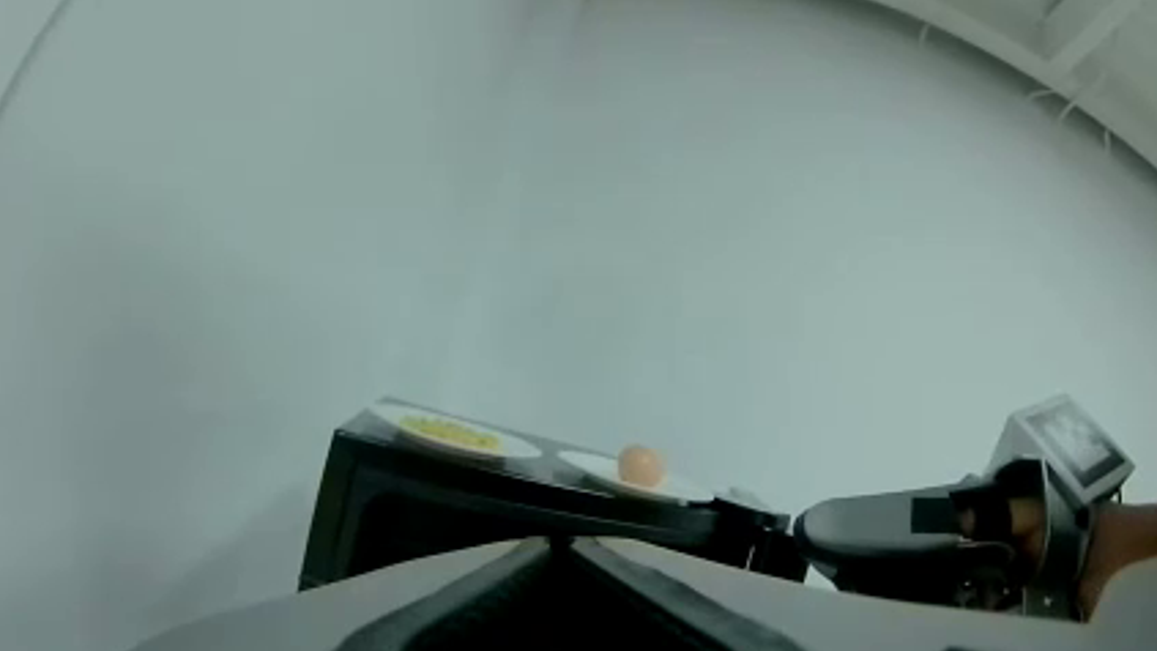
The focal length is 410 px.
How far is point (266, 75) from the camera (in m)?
0.46
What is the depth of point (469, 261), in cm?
109.6
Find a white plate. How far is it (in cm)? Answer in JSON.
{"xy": [512, 449], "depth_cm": 35.3}
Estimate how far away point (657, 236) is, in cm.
105.0
